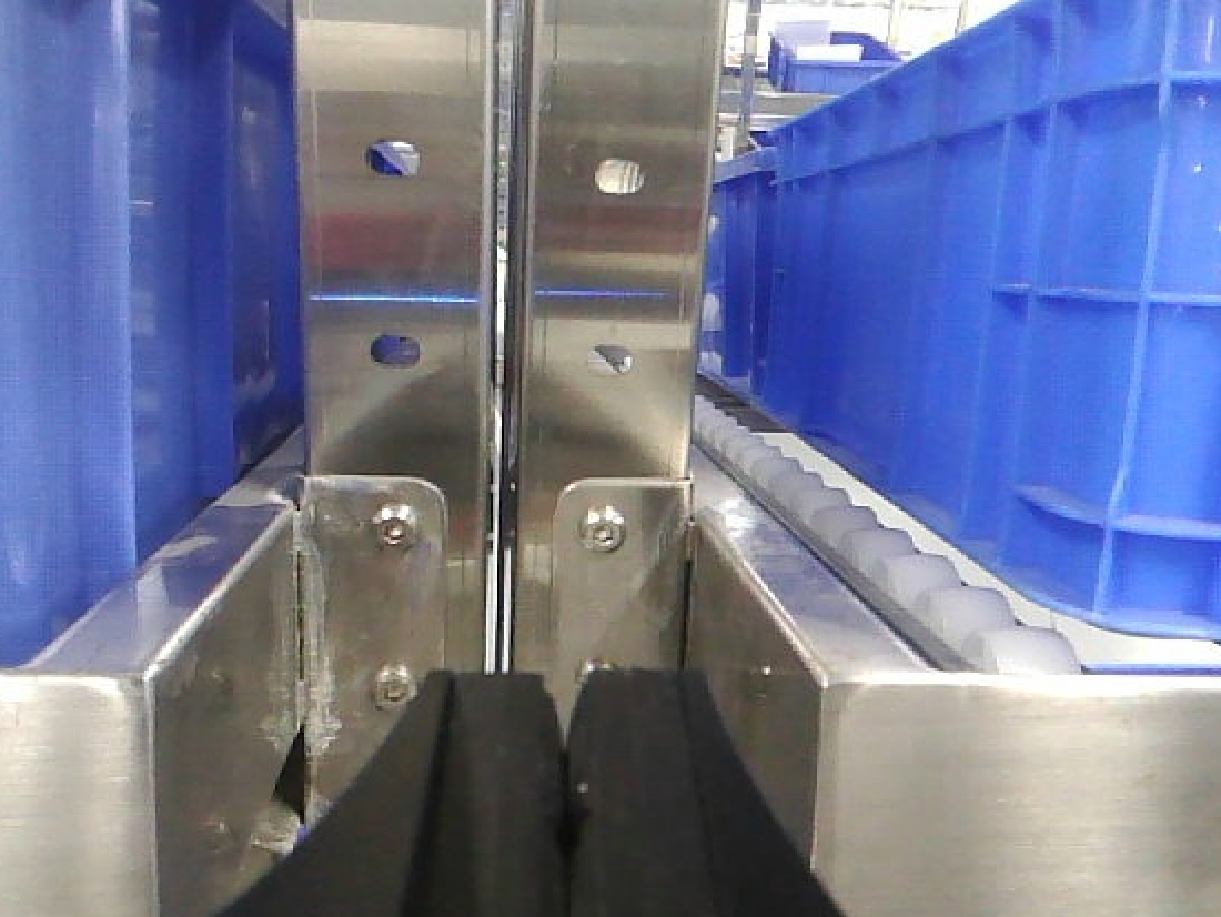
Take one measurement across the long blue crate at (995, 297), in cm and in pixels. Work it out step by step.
Real size ≈ 16.5 cm
Endpoints: (995, 16), (995, 569)
Size in the image = 569 − 16 = 553 px
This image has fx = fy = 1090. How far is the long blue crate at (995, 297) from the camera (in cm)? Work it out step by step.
Depth = focal length × real size ÷ size in the image = 1090 × 16.5 ÷ 553 = 32.5 cm
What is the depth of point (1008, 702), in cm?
19.0
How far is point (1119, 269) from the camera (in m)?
0.265
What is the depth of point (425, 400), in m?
0.292
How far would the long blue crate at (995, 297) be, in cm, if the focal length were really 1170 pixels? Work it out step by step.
Depth = focal length × real size ÷ size in the image = 1170 × 16.5 ÷ 553 = 34.9 cm
